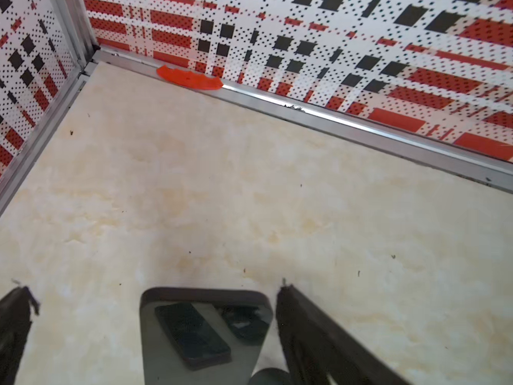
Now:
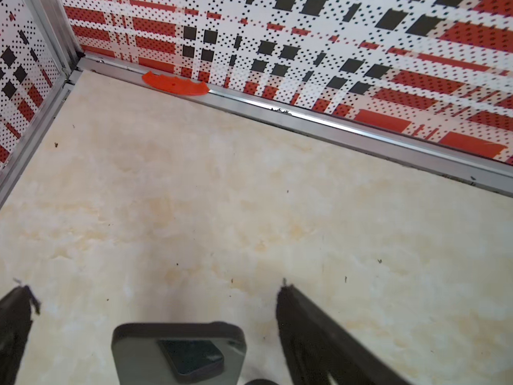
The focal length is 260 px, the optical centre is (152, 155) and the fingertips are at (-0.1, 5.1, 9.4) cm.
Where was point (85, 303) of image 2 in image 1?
[98, 287]
